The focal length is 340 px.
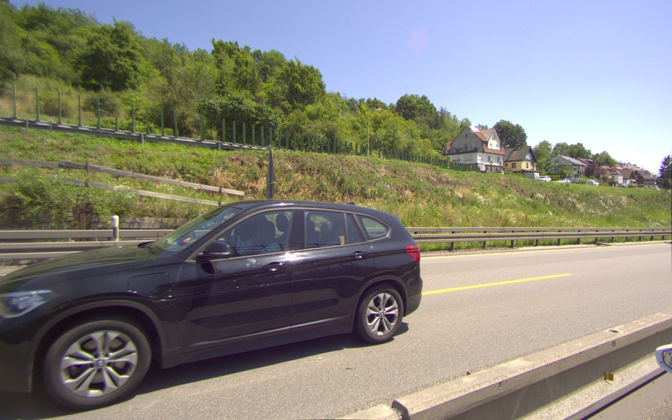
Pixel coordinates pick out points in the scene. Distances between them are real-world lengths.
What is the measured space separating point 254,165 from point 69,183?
28.8 feet

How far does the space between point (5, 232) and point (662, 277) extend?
14.8m

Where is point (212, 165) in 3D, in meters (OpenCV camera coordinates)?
(-5.98, -2.16, 16.30)

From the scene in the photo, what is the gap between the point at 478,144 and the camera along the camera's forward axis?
79938mm

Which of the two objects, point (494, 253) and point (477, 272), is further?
point (494, 253)

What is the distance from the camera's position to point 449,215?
18708 millimetres

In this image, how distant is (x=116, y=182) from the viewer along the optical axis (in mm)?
11020

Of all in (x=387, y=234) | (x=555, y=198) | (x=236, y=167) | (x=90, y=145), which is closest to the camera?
(x=387, y=234)

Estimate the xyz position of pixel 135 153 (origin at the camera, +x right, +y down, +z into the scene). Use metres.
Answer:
(-8.70, -2.44, 14.78)

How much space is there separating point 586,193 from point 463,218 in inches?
1666

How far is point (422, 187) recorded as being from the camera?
2448 cm

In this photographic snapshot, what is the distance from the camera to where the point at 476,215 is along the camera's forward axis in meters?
19.6

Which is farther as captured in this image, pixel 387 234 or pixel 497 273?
pixel 497 273

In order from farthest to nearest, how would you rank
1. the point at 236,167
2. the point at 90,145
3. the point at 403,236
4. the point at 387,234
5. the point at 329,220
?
the point at 236,167 > the point at 90,145 > the point at 387,234 > the point at 403,236 > the point at 329,220

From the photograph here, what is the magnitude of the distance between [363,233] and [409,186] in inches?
805

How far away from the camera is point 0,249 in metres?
6.76

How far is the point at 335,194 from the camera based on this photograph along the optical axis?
1956 cm

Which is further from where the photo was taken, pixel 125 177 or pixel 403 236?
pixel 125 177

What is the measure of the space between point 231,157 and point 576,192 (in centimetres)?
4964

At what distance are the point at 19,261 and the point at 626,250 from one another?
68.9 feet

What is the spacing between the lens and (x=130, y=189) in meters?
9.90

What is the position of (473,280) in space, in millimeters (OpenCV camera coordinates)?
(2929, 1421, 7513)

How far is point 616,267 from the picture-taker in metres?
10.0
